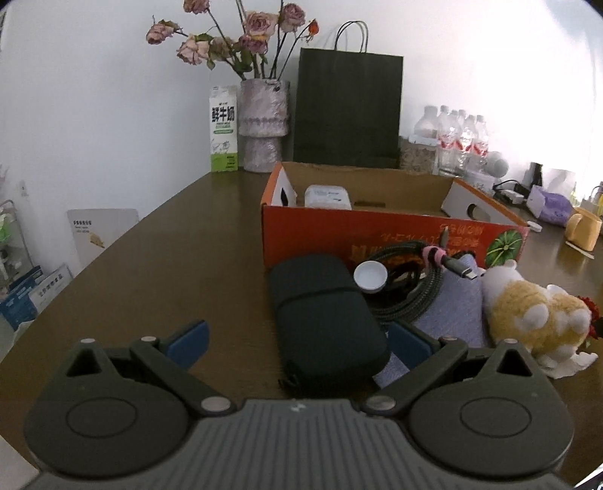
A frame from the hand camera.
What's farther from the viewpoint: the cardboard box @ (x=358, y=233) or the black pouch @ (x=331, y=342)?
(1) the cardboard box
(2) the black pouch
(1) the cardboard box
Given the black paper bag and the small white cap @ (x=371, y=273), return the one closer to the camera.
(1) the small white cap
(2) the black paper bag
(1) the small white cap
Do you know how wide the black pouch @ (x=331, y=342) is?
(1) 4.6 inches
(2) 2.7 inches
(2) 2.7 inches
Estimate the small white cap @ (x=371, y=273)'s real width, not how big it looks in the image.
(1) 1.2 inches
(2) 2.1 inches
(1) 1.2 inches
